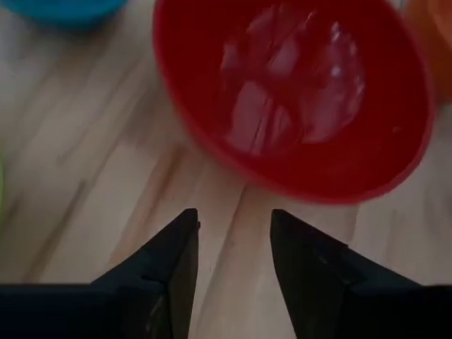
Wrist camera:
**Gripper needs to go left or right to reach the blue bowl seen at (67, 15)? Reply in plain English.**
Going by the photo, left.

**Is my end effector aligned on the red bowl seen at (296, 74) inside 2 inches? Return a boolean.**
false

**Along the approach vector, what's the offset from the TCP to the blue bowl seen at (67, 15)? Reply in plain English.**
7.5 inches ahead.

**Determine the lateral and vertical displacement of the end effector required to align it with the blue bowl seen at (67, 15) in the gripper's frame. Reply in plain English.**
It's 5.3 inches left and 3.7 inches up in the gripper's frame.

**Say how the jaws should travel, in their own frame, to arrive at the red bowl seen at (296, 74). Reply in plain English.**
The hand-frame displacement from the fingertips to the red bowl seen at (296, 74) is 3.1 inches right, 1.7 inches up and 9.7 inches forward.

